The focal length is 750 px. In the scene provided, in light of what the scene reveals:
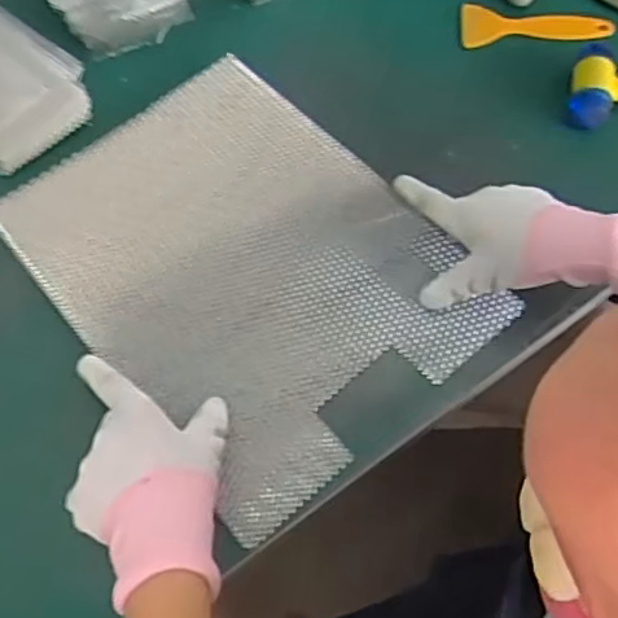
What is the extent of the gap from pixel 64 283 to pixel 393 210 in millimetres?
250

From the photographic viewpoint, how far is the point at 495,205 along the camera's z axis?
0.51m

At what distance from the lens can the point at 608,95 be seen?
1.960 feet

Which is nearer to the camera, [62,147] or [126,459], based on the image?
[126,459]

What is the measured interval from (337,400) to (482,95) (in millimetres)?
308

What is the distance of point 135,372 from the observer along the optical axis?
51.4cm

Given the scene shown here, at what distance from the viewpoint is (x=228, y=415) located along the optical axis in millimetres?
483

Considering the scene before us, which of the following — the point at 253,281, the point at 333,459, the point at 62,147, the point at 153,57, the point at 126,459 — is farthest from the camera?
the point at 153,57

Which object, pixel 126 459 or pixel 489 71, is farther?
pixel 489 71

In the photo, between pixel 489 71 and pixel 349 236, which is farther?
pixel 489 71

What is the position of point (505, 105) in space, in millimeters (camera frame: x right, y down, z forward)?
(166, -172, 637)

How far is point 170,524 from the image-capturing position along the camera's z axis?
1.285ft

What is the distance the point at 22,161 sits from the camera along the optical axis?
23.88 inches

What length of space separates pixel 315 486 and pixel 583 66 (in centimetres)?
40.0

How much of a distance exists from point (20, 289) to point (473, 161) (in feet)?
1.24

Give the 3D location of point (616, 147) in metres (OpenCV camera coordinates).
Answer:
(0.244, -0.130, 0.610)

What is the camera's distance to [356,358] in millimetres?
523

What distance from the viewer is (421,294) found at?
0.53 metres

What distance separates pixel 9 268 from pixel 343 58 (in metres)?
0.34

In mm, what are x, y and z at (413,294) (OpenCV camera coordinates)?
(73, -11, 536)

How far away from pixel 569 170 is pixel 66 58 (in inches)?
17.89

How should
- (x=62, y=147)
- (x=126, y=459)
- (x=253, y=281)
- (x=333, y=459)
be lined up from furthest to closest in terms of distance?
(x=62, y=147) → (x=253, y=281) → (x=333, y=459) → (x=126, y=459)

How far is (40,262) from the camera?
552mm
